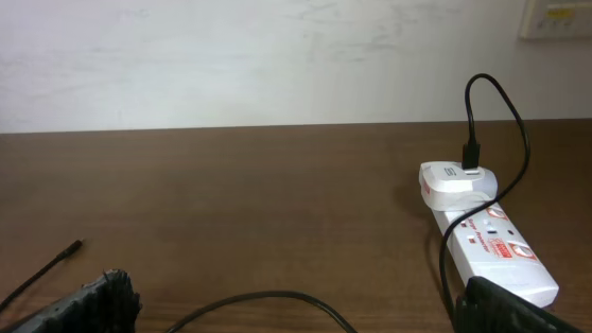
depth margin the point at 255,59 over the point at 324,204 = 0.158 metres
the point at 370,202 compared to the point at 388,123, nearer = the point at 370,202
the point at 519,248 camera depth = 0.300 metres
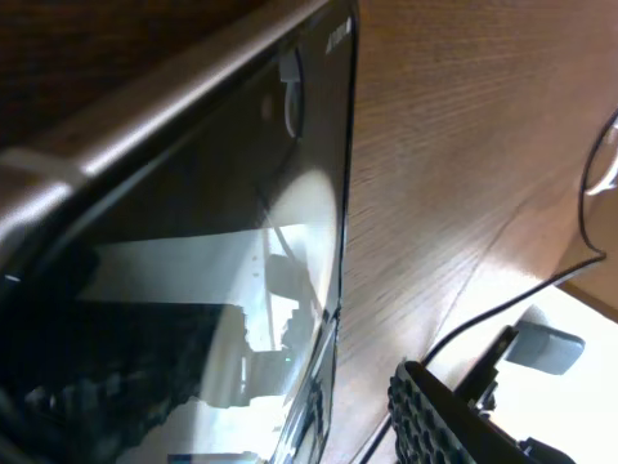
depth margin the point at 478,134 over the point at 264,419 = 0.042 metres
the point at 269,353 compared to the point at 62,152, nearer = the point at 62,152
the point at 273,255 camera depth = 0.085 metres
